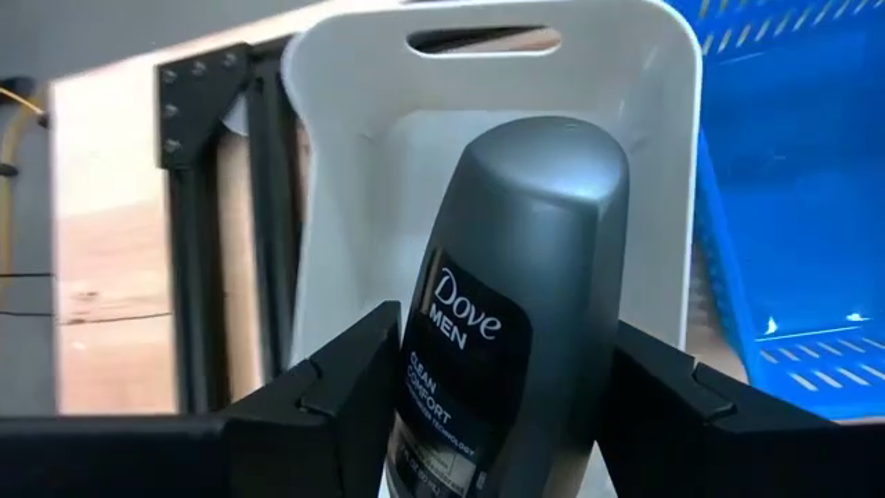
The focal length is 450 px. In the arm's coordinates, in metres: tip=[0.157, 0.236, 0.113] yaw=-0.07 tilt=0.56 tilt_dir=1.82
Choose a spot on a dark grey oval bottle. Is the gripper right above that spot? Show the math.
Dark grey oval bottle: at (520, 305)
Where the gripper would land: (487, 330)
Error right in the image ≈ 0.010 m
Error up in the image ≈ 0.004 m
Image right, in the arm's axes = (cos(yaw), sin(yaw)) = (cos(-0.07), sin(-0.07)) = (0.998, -0.070)
Image up, in the arm's axes = (-sin(yaw), cos(yaw)) = (0.070, 0.998)
Move = error right × image right + error up × image up = 0.010 × (0.998, -0.070) + 0.004 × (0.070, 0.998) = (0.010, 0.003) m
Goal = tip + move = (0.157, 0.236) + (0.010, 0.003) = (0.167, 0.239) m
Distance to move = √(0.010² + 0.003²) = 0.010 m
Lined up (within 0.02 m)? 0.010 < 0.02, so yes
